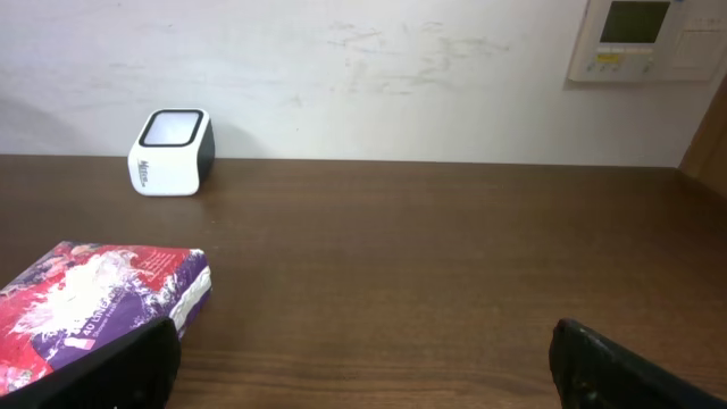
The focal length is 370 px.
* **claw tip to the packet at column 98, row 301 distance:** 24.0cm
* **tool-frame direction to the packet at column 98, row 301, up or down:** down
